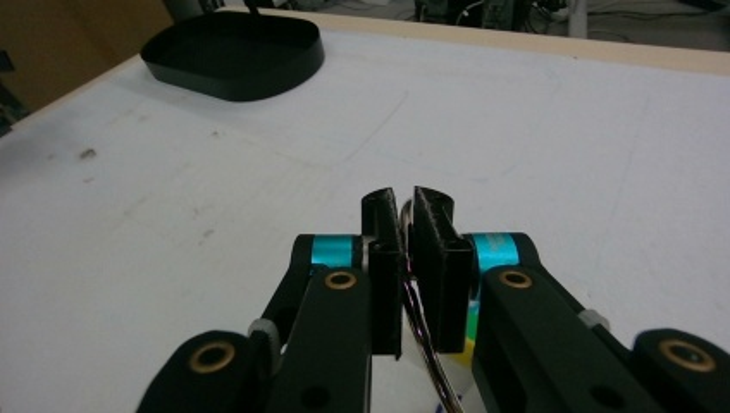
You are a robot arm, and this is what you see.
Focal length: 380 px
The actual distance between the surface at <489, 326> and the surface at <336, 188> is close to 249 mm.
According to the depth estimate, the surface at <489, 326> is 69 mm from the camera.
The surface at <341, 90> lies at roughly 414 mm from the camera.
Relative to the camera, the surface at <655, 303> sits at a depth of 204 mm.
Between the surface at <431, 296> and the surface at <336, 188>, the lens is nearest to the surface at <431, 296>.
